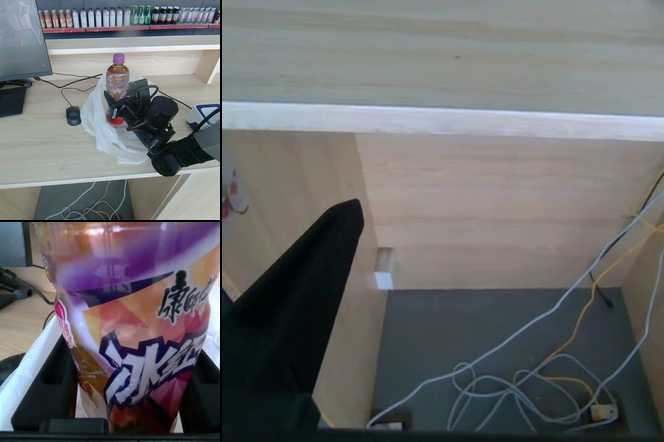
Please report the distance between the lens and the counter located at (468, 62). Round it.
Answer:
27 cm
Determine whether pixel (519, 339) is positioned at a distance of less than 79 cm from the camera.
Answer:
no
depth from camera for pixel (368, 57)
Round it.
Answer:
27 cm
Length of the straight line joining pixel (519, 339) and the counter located at (468, 62)? Round it.
Answer:
101 cm
